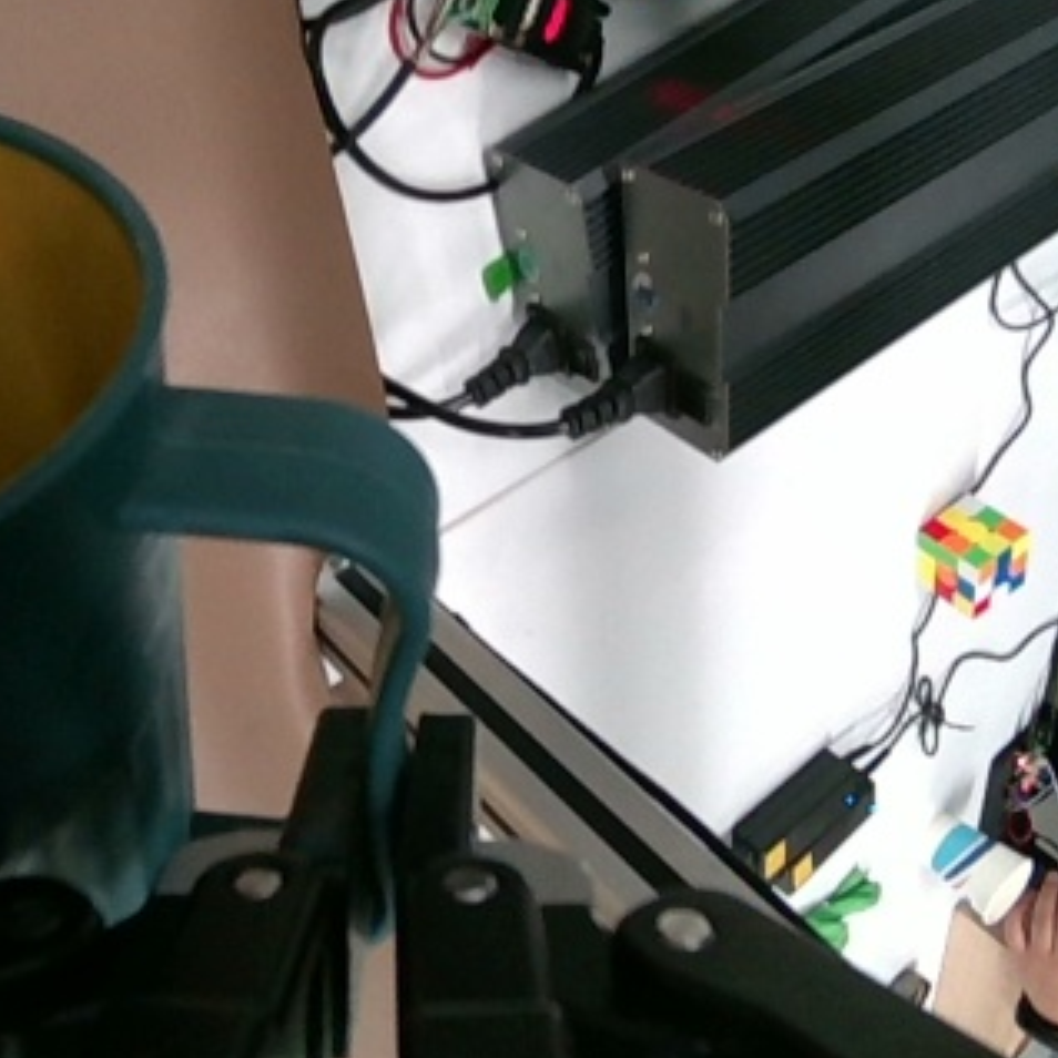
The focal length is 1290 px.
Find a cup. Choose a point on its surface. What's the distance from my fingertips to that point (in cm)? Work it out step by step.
Where the fingertips would meet: pixel (395, 834), depth ≈ 16.4 cm
Cup: pixel (973, 863), depth ≈ 121.4 cm
Ahead = object depth - fingertip depth = 121.4 - 16.4 = 105.0 cm
Right of the fingertips ≈ 48.1 cm
Down from the fingertips ≈ 42.7 cm
Distance = sqrt(ahead^2 + right^2 + down^2) = sqrt(105.0^2 + 48.1^2 + 42.7^2) = 123.1 cm
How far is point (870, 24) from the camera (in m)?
0.561
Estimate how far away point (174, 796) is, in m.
0.150
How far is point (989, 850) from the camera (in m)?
1.210
